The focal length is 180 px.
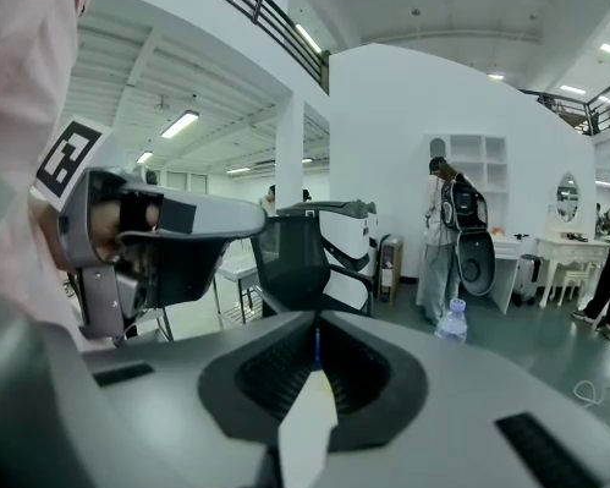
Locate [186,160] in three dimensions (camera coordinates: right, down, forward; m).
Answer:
(-3.524, -2.328, 4.561)

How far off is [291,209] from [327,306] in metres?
0.736

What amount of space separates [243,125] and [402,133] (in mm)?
2487

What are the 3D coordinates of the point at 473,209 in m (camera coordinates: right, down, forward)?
(1.203, -0.212, 0.996)

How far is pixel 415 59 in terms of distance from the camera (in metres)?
1.464

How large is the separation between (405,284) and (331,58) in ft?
11.981

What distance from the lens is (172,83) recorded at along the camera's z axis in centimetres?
143.4

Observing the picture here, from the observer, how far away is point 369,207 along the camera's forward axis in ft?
6.172

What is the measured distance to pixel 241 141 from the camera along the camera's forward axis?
361.7cm

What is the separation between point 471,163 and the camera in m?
1.389

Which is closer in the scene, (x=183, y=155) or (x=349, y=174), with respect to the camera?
(x=349, y=174)

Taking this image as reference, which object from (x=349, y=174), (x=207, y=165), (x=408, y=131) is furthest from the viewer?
(x=207, y=165)

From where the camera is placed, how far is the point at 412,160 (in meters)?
1.863

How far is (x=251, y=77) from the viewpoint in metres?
1.359

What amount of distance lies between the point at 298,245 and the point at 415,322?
128.4 cm

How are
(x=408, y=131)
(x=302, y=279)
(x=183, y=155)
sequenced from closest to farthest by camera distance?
1. (x=302, y=279)
2. (x=408, y=131)
3. (x=183, y=155)

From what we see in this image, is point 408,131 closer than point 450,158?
No

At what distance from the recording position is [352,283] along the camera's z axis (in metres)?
1.269

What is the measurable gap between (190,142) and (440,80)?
4.878 m

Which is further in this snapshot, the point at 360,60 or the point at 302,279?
the point at 360,60

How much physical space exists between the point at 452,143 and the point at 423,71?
1.134 m

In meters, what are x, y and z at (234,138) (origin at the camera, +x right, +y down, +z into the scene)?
(-1.559, -2.206, 3.427)

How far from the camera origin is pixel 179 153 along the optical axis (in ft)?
13.054
